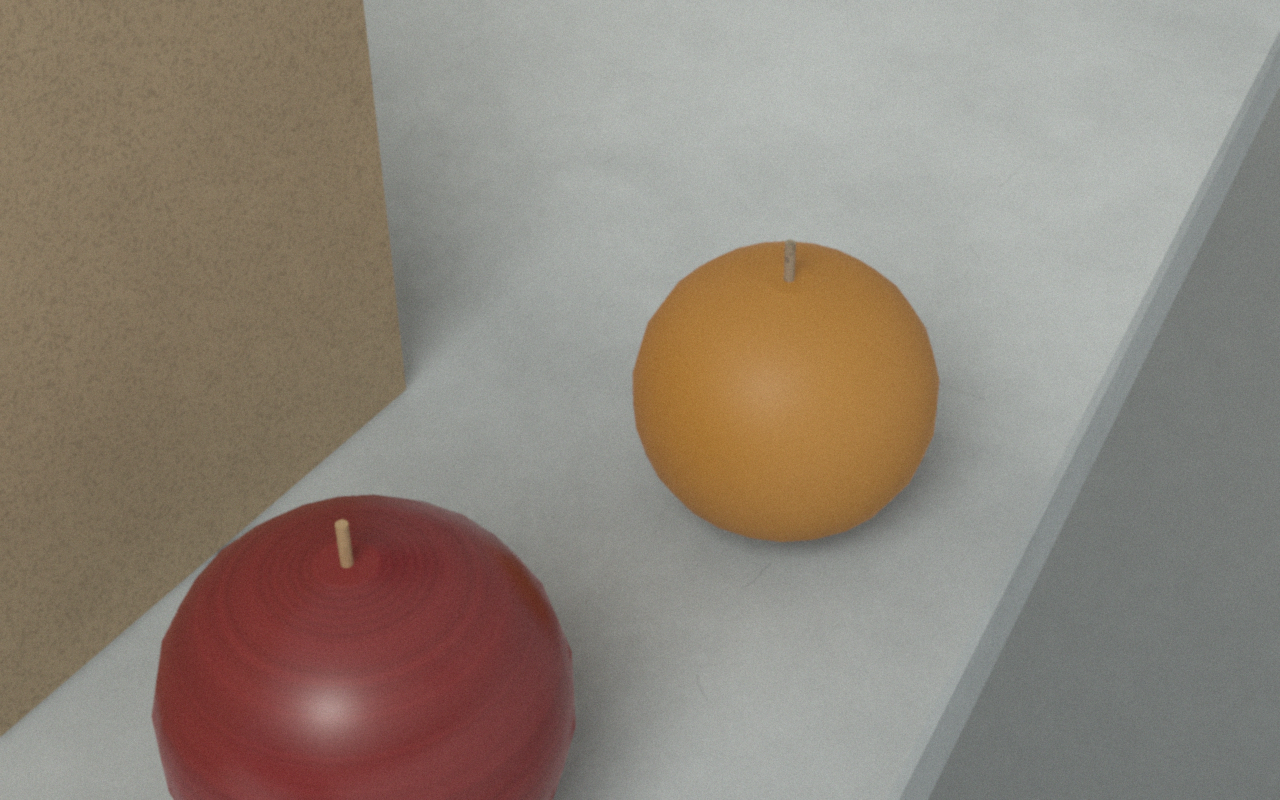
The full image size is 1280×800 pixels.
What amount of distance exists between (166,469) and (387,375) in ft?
0.263

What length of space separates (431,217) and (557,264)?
0.044m

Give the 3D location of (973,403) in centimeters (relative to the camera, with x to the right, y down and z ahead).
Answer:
(8.7, 0.1, 56.1)

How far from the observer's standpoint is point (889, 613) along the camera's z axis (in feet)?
1.652

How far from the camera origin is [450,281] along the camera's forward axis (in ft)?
1.982

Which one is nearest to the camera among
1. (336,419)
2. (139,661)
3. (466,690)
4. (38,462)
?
(466,690)

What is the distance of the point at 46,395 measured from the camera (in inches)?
17.73

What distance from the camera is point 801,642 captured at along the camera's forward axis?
49.7cm

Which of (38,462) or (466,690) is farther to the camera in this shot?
(38,462)

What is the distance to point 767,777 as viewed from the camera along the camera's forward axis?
46.7 centimetres

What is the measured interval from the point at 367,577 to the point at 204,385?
10.7cm

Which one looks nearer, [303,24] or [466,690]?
[466,690]

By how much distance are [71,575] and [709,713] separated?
0.145m

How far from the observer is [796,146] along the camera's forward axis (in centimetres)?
65.3

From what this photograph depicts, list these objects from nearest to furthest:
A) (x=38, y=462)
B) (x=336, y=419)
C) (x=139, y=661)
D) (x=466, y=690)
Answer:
1. (x=466, y=690)
2. (x=38, y=462)
3. (x=139, y=661)
4. (x=336, y=419)

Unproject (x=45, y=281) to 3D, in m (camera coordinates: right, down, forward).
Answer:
(-0.121, -0.024, 0.438)

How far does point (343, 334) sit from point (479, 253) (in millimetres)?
88

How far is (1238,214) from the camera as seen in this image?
2.234m

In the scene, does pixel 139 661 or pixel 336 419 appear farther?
pixel 336 419

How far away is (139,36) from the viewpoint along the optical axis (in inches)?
17.13

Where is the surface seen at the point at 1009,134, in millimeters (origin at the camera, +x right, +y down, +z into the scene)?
(112, -81, 656)

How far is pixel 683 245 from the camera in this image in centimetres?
61.5

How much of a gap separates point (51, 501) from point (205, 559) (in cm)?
6.2
